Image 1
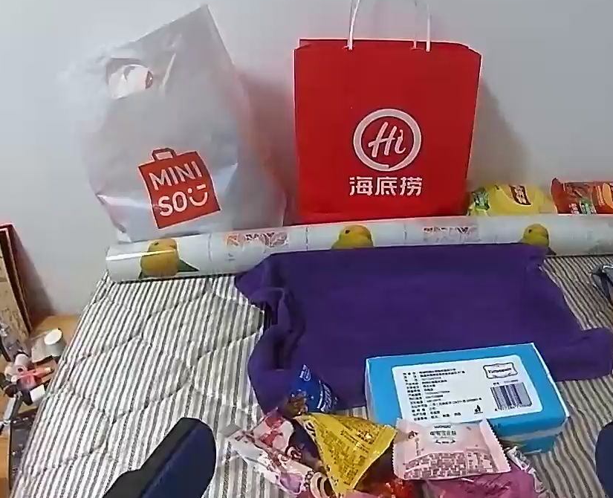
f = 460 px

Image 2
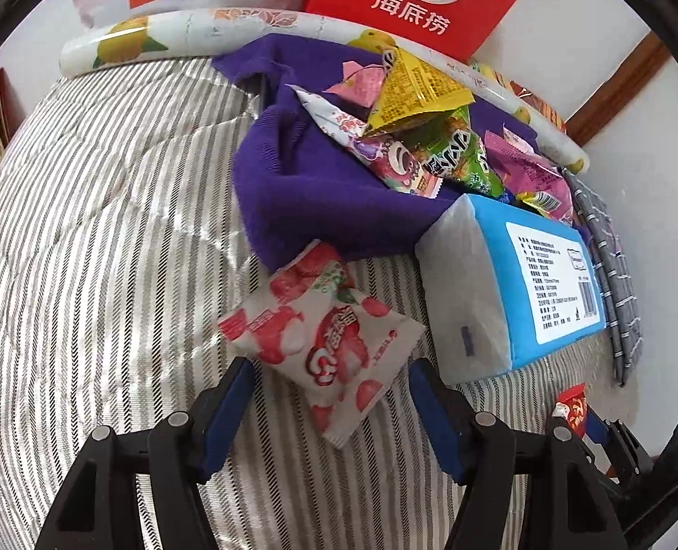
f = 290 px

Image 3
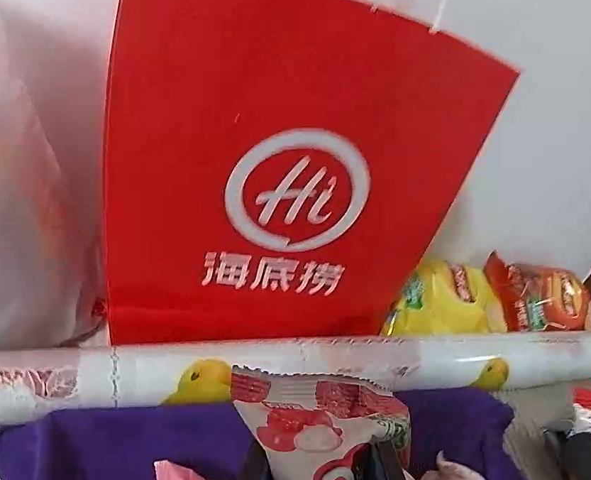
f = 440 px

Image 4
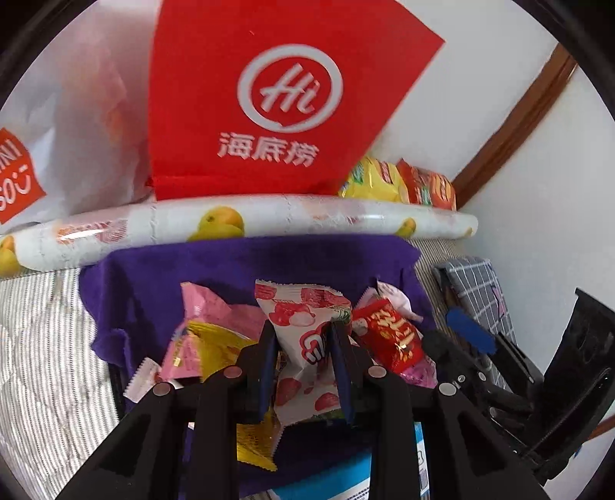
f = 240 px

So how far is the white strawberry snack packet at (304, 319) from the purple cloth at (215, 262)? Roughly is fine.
12cm

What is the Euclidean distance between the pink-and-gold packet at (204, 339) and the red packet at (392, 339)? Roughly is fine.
14cm

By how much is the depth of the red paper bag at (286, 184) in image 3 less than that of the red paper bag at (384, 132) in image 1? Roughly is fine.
30cm

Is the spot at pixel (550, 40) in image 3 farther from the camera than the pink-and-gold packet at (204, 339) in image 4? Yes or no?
yes

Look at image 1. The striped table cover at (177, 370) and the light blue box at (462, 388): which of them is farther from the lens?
the striped table cover

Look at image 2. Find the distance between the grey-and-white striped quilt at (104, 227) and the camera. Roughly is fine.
12cm

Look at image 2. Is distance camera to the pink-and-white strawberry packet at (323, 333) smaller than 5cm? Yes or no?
no

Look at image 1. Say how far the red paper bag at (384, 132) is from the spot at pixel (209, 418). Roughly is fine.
39cm

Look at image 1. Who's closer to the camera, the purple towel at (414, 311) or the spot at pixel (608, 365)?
the spot at pixel (608, 365)

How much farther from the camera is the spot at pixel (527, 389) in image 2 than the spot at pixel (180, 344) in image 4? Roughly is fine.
2cm

